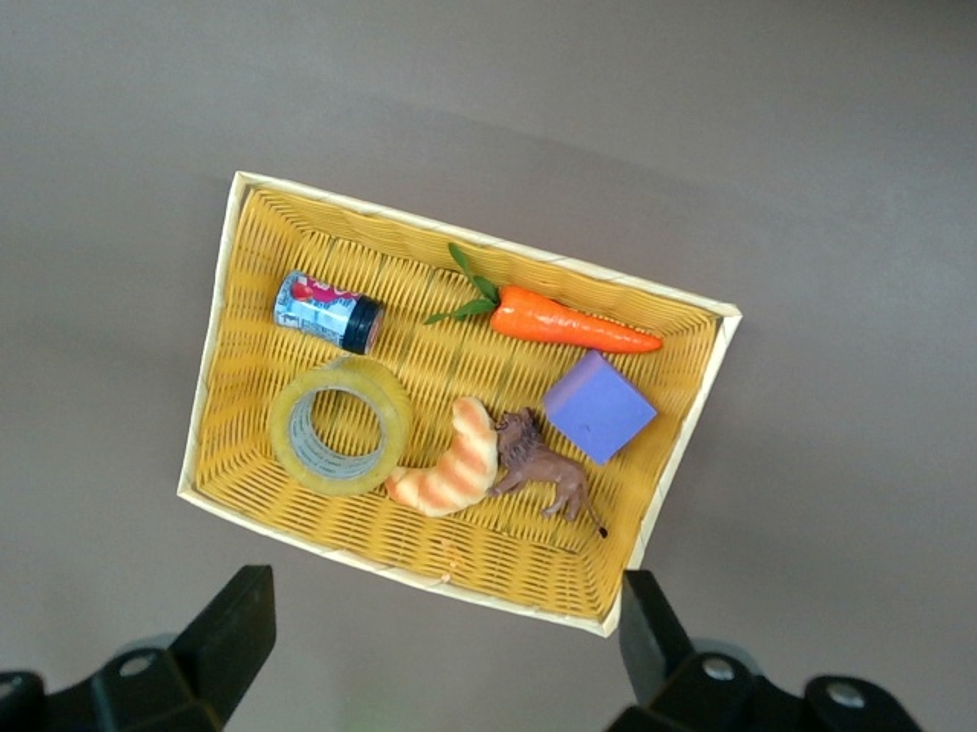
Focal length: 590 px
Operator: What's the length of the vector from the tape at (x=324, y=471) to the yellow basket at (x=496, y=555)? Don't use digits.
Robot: One hundred sixty-eight millimetres.
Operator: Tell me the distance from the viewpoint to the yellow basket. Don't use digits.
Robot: Five hundred twenty-five millimetres.
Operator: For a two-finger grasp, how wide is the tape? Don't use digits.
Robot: One hundred nineteen millimetres.
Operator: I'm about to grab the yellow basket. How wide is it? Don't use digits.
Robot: Three hundred eighty-one millimetres.
